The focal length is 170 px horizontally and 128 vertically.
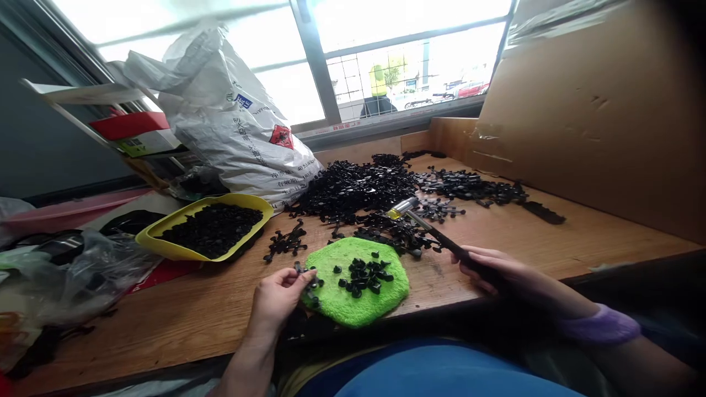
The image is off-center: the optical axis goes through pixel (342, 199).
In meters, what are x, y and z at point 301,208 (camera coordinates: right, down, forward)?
(-0.138, 0.039, 0.585)

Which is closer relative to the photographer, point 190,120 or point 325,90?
point 190,120

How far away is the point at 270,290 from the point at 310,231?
234 millimetres

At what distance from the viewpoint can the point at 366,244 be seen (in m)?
0.365

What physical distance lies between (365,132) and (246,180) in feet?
1.932

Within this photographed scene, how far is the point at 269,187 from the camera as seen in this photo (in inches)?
21.39

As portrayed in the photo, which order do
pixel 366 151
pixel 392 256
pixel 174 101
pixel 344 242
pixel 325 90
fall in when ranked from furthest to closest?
pixel 366 151
pixel 325 90
pixel 174 101
pixel 344 242
pixel 392 256

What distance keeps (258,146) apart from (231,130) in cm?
8.1

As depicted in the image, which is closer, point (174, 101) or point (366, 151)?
point (174, 101)

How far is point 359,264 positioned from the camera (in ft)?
1.038

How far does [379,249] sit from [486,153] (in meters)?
0.577

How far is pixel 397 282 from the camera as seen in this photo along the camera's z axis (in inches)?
10.93

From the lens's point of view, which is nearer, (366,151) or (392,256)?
(392,256)

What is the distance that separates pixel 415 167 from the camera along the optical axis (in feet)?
2.354

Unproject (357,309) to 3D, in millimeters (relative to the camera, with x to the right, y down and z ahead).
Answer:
(22, 214, 253)

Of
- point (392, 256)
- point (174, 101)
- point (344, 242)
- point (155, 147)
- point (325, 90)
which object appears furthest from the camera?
point (325, 90)

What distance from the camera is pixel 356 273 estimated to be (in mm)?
303

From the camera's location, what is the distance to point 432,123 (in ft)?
2.679

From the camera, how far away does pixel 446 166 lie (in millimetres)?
686

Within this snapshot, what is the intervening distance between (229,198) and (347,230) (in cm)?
41.1

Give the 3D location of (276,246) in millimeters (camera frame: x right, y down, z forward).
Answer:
(-165, 155, 438)

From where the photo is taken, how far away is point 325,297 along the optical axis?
281 millimetres

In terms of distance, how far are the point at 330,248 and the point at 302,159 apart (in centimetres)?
39.7
